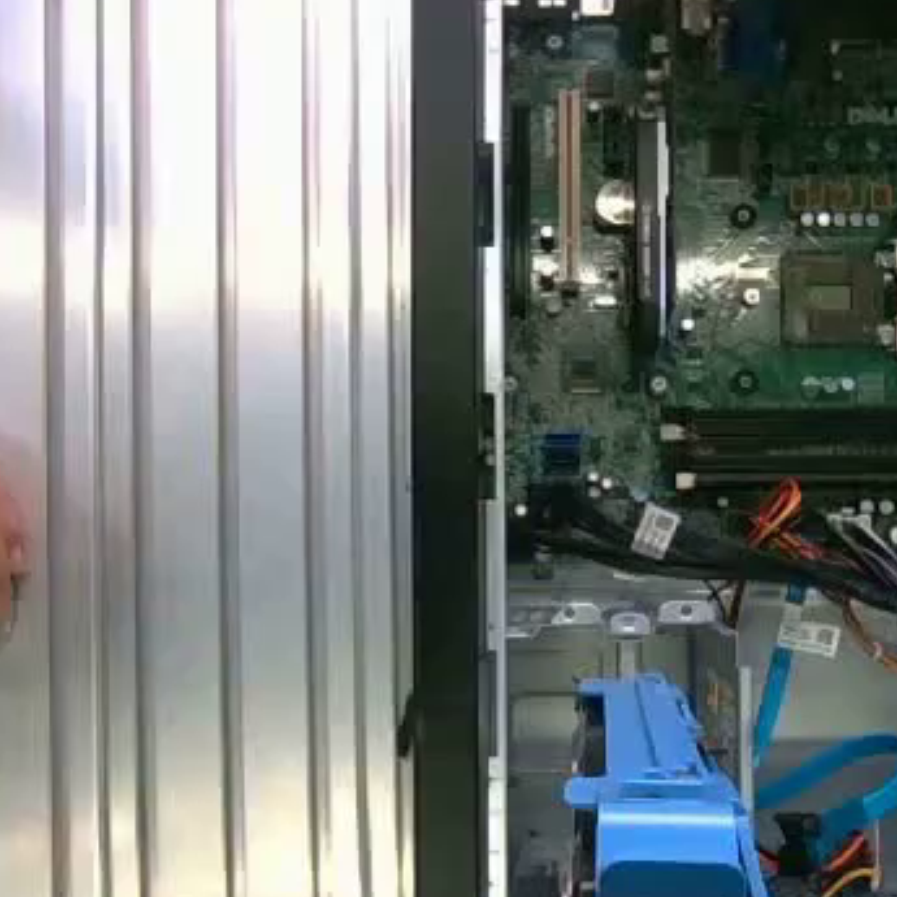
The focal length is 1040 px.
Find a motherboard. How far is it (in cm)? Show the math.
Position in the image: (724, 211)
Edges: (747, 514), (779, 39)
Size in pixels = √((779 - 747)² + (514 - 39)²) = 476 px
Physical size ≈ 21.1 cm
Depth = focal length · physical size / size in pixels = 1040 · 21.1 / 476 = 46.1 cm
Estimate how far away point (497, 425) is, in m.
0.31
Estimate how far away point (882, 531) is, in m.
0.46
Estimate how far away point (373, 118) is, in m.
0.48
